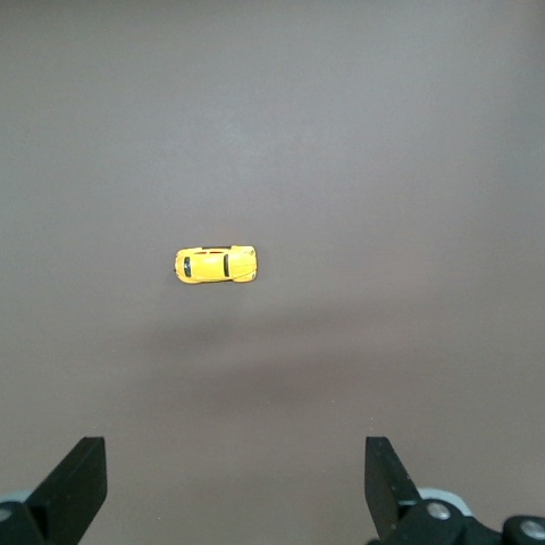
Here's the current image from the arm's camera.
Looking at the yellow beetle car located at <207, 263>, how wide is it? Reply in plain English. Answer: The real-world width of the yellow beetle car located at <207, 263> is close to 1.8 inches.
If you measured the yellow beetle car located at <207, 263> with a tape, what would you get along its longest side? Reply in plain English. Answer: In the real world, the longest dimension of the yellow beetle car located at <207, 263> is about 4.1 inches.
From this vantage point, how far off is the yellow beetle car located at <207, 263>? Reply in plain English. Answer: From the look of it, the yellow beetle car located at <207, 263> is 21.9 inches from the camera.
